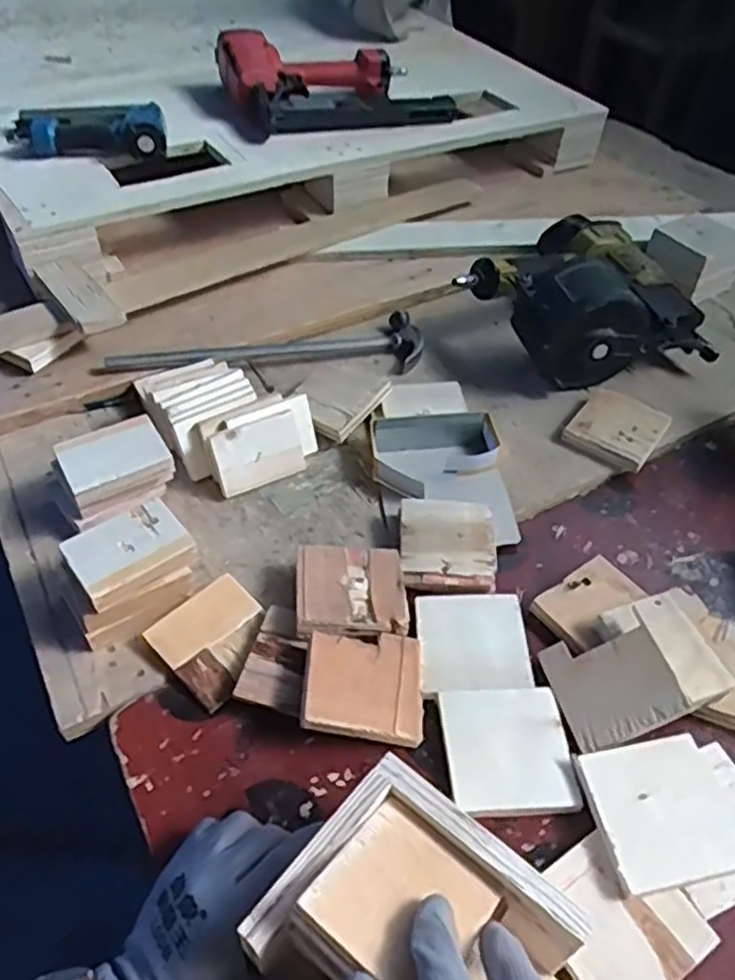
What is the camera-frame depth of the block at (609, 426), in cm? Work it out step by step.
Edge pixels: (578, 409), (655, 449)
Actual span parallel to the image plane ≈ 9.4 cm
Span in pixels = sqrt((655 - 578)^2 + (449 - 409)^2) = 87 px
Focal length ≈ 710 px
Distance = focal length * actual span / span in pixels = 710 * 9.4 / 87 = 76.7 cm
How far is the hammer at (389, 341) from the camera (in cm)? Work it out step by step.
Edge pixels: (104, 359), (420, 357)
Actual span parallel to the image plane ≈ 36.2 cm
Span in pixels = sqrt((420 - 104)^2 + (359 - 357)^2) = 316 px
Distance = focal length * actual span / span in pixels = 710 * 36.2 / 316 = 81.3 cm
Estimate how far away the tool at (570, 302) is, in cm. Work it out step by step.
Edge pixels: (454, 281), (718, 354)
Actual span parallel to the image plane ≈ 32.7 cm
Span in pixels = sqrt((718 - 454)^2 + (354 - 281)^2) = 274 px
Distance = focal length * actual span / span in pixels = 710 * 32.7 / 274 = 84.7 cm
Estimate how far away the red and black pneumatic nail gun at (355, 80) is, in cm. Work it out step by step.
Edge pixels: (220, 77), (464, 113)
Actual span parallel to the image plane ≈ 37.9 cm
Span in pixels = sqrt((464 - 220)^2 + (113 - 77)^2) = 247 px
Distance = focal length * actual span / span in pixels = 710 * 37.9 / 247 = 108.9 cm
